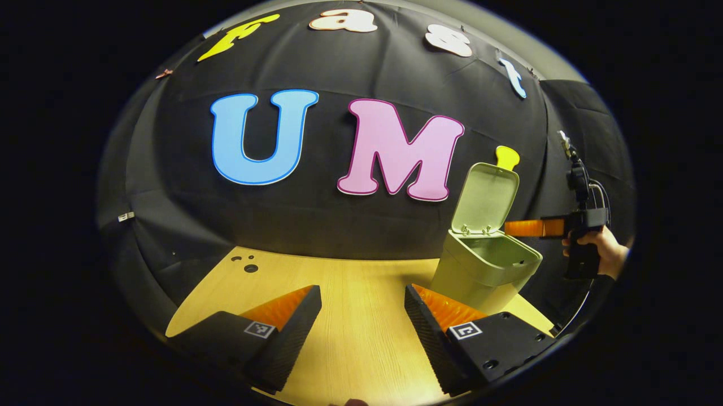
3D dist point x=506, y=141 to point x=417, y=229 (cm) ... 53.8
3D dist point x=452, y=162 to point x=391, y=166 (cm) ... 20.9
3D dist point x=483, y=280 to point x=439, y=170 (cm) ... 39.1
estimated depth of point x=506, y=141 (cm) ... 48.4
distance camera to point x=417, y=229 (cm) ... 61.2
